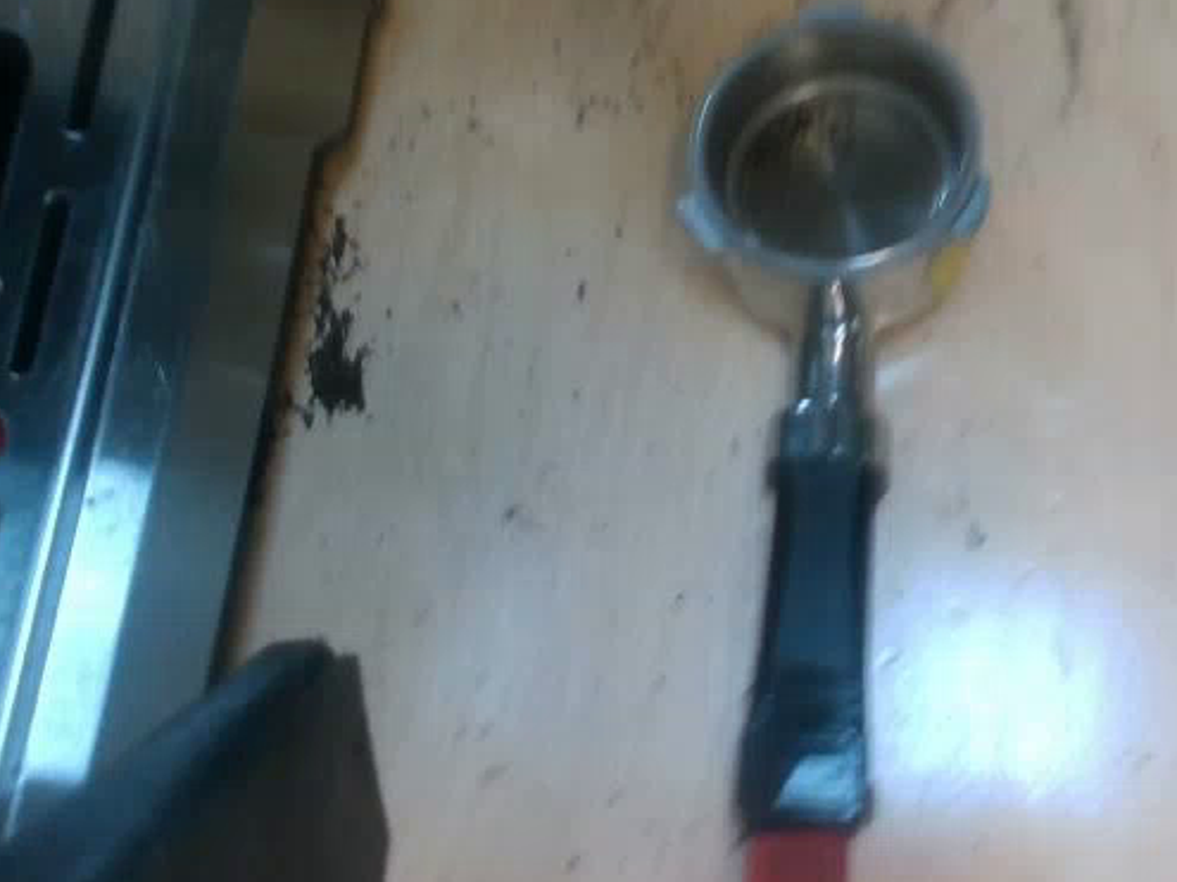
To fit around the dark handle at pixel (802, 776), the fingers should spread 0.8 inches.
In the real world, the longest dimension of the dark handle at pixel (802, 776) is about 2.8 inches.
